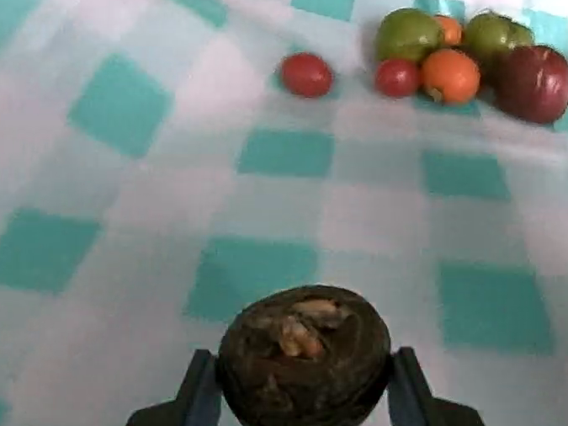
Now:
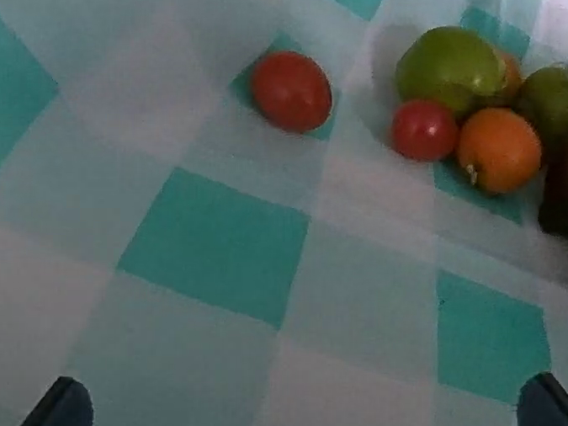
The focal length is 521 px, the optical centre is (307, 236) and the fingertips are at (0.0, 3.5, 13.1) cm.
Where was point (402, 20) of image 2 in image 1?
[369, 14]
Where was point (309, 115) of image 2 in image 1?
[321, 87]
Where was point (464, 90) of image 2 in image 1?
[415, 47]
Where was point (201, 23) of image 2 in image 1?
[243, 48]
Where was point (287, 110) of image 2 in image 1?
[307, 87]
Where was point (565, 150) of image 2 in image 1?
[498, 65]
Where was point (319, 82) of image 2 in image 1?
[323, 66]
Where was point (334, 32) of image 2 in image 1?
[326, 34]
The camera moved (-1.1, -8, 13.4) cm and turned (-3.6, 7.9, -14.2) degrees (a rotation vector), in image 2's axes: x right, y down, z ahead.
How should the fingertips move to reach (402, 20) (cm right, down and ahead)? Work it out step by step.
In image 1: (369, 14)
Lens distortion: too large to triangulate
Estimated depth ≈ 31.1 cm
Right of the camera ≈ 6.1 cm
Down from the camera ≈ -13.9 cm
From the fingertips = (right, down, depth) - fingertips = (6.1, -13.9, 31.1) - (0.0, 3.5, 13.1) = (6.1, -17.4, 18.0) cm
Would the fingertips close on that exact spot? no
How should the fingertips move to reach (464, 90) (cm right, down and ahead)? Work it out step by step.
In image 1: (415, 47)
Lens distortion: too large to triangulate
Estimated depth ≈ 25.5 cm
Right of the camera ≈ 8.2 cm
Down from the camera ≈ -7.6 cm
From the fingertips = (right, down, depth) - fingertips = (8.2, -7.6, 25.5) - (0.0, 3.5, 13.1) = (8.2, -11.1, 12.4) cm
Would the fingertips close on that exact spot? no
